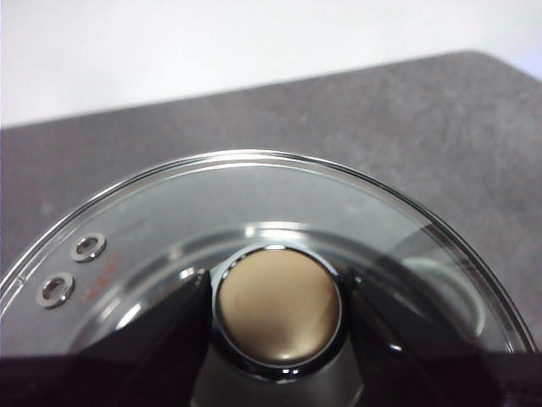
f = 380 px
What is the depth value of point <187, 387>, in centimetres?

That's 11.2 cm.

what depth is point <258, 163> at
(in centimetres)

Point <258, 163> sits about 20.9 cm away.

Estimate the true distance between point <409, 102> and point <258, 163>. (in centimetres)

That's roughly 59.6 cm.

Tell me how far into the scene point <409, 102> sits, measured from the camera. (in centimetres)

The depth is 72.0 cm.

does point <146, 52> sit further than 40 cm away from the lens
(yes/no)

yes

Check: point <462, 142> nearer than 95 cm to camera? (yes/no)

yes

